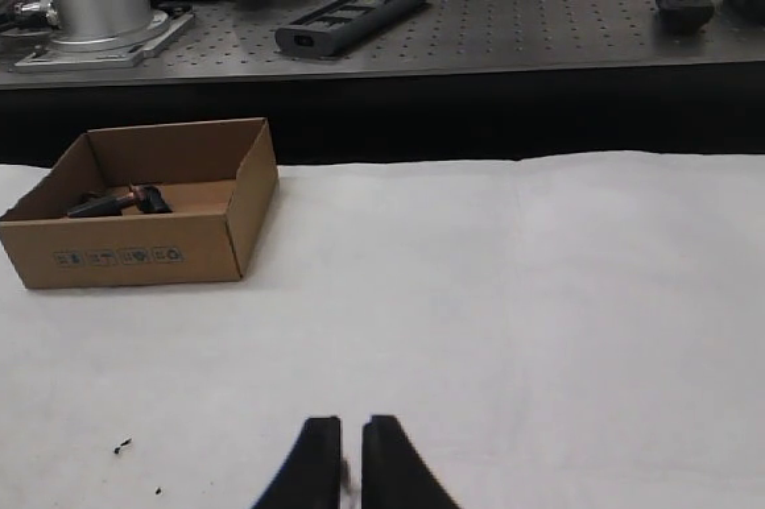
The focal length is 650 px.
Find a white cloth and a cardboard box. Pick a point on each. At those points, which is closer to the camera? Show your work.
White cloth: pixel (553, 317), depth ≈ 36.2 cm
Cardboard box: pixel (214, 168), depth ≈ 51.6 cm
Comparison: 36.2 < 51.6
Closer: white cloth
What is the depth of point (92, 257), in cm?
41.0
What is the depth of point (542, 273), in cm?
39.6
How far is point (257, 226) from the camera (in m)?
0.453
